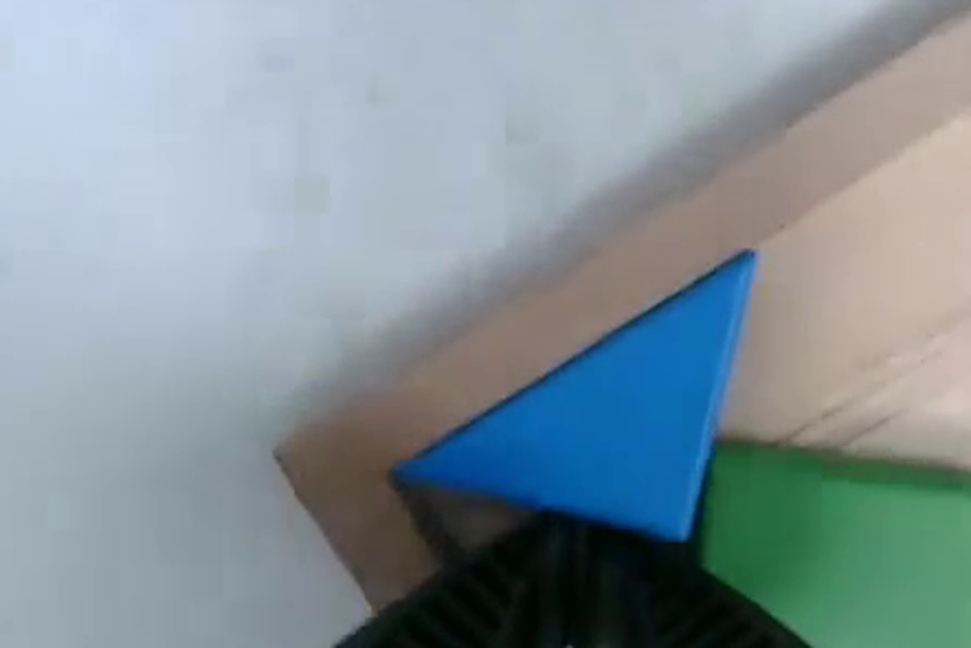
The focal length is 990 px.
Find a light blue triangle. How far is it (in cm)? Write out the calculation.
Location: (589, 416)
Endpoints: (571, 359), (684, 540)
Size in the image = sqrt((684 - 571)^2 + (540 - 359)^2) = 213 px
Actual size: about 2.5 cm
Depth = focal length * actual size / size in the image = 990 * 2.5 / 213 = 11.6 cm
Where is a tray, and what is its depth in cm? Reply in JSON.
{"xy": [875, 159], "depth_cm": 11.2}
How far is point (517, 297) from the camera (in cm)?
11.3
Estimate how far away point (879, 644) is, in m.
0.122
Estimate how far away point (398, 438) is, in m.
0.115
